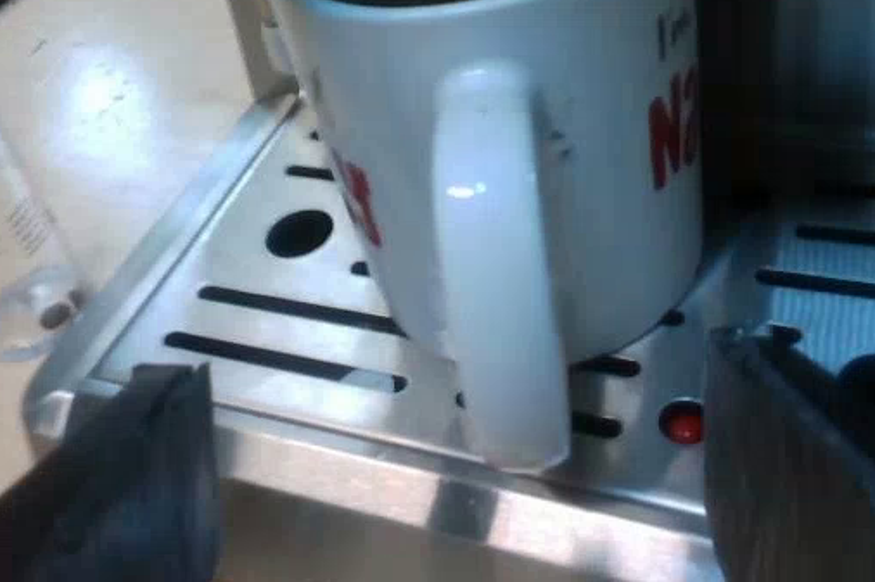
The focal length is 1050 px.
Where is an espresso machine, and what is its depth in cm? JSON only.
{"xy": [839, 4], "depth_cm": 24.0}
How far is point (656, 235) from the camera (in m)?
0.213
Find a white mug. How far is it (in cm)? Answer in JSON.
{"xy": [486, 19], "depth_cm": 16.7}
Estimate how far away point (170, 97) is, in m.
0.445
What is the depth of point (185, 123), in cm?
42.8
